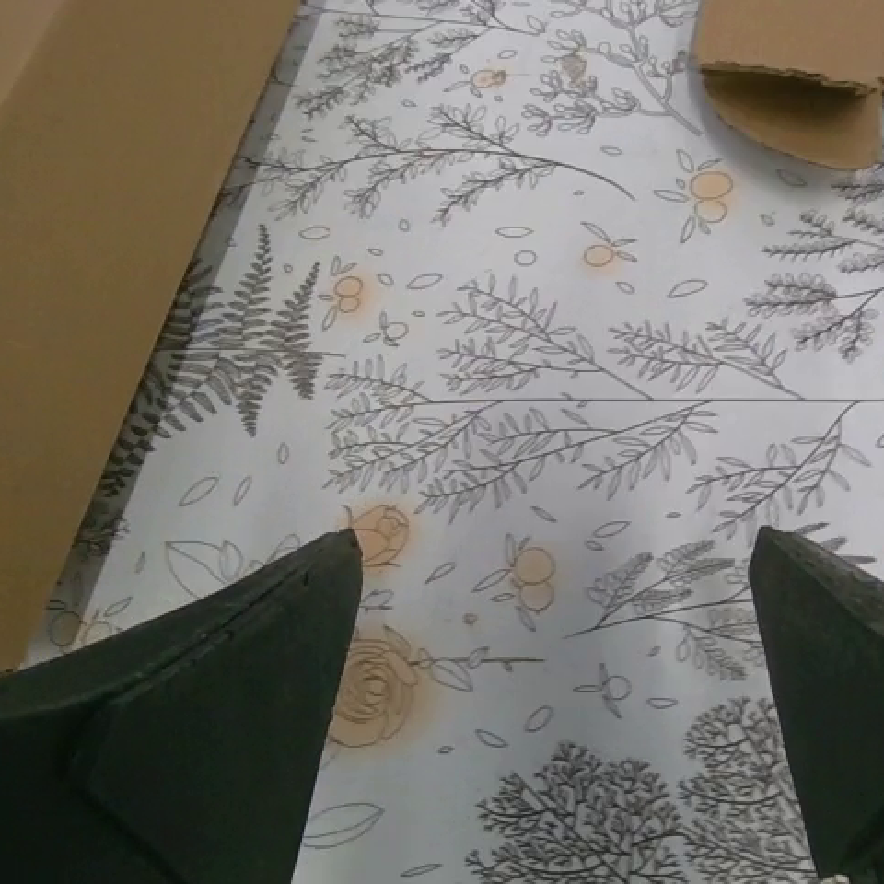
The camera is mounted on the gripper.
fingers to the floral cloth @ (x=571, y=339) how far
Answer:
9.4 cm
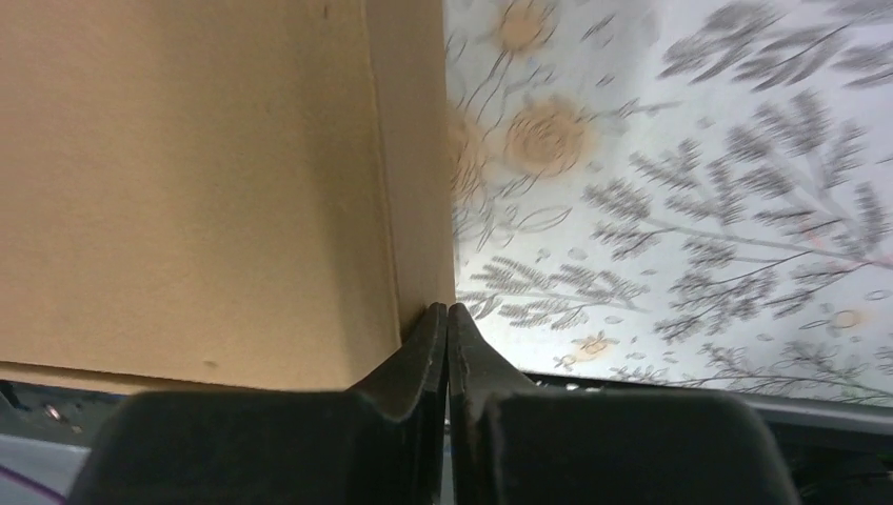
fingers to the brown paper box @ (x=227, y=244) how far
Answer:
7.0 cm
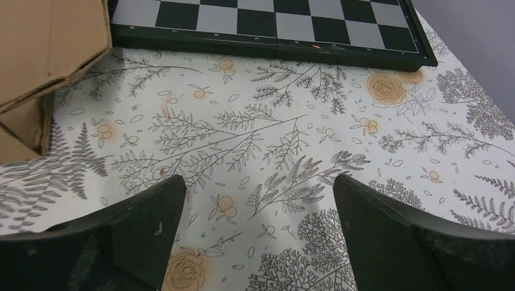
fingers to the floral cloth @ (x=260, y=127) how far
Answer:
7.8 cm
